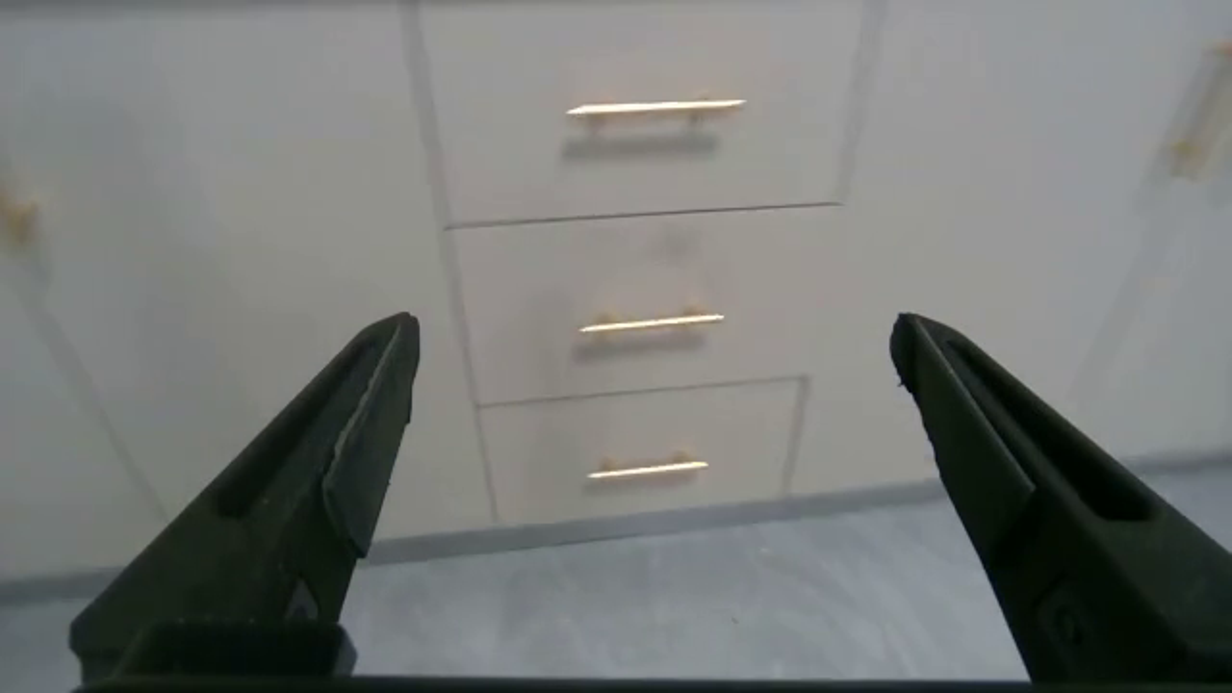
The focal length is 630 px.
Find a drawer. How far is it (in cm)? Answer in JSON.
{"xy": [532, 58], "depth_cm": 52.4}
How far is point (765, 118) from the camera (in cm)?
57.6
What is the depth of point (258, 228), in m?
0.57
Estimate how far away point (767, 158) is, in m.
0.60
